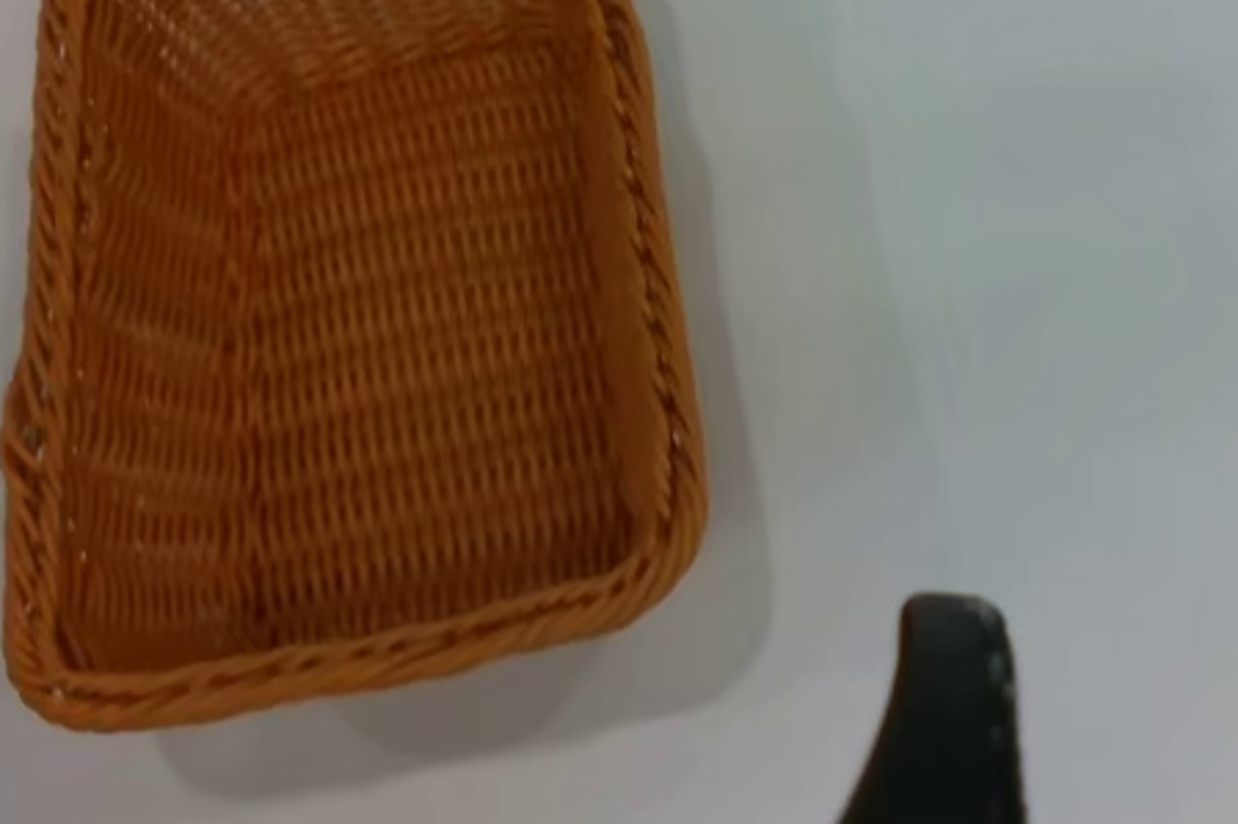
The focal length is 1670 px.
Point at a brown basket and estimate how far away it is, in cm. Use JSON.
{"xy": [335, 268], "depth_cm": 59.4}
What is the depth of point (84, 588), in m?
0.48
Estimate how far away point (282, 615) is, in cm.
53.0
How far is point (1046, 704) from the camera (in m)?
0.50
